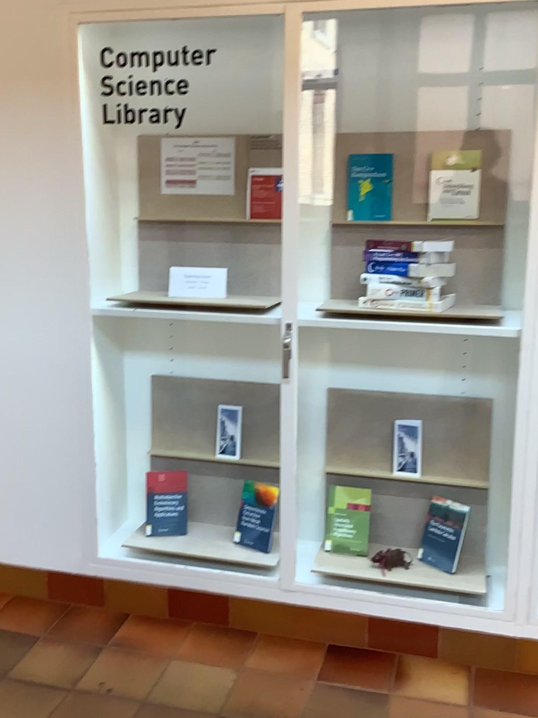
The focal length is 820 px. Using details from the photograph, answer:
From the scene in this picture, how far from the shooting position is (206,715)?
2.53 meters

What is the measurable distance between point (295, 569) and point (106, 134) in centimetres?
178

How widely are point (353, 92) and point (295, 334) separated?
0.91 metres

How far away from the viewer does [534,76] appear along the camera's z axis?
8.91ft

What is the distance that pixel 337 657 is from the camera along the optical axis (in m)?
2.84

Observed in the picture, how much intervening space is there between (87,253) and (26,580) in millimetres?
1321

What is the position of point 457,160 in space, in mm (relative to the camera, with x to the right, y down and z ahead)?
(650, -683, 2822)

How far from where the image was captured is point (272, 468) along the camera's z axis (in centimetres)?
324

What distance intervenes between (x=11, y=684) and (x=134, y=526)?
752 millimetres

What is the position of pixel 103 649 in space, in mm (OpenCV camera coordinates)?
(-572, 1001, 2856)

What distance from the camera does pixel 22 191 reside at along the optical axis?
9.47 ft

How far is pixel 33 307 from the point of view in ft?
9.75

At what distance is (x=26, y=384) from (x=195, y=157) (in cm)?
107

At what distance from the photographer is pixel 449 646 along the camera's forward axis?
112 inches

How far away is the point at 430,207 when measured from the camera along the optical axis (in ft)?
9.37

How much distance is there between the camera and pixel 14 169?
2873mm

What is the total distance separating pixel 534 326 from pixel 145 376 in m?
1.53

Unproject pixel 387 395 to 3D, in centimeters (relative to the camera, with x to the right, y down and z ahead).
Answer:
(45, 14, 312)
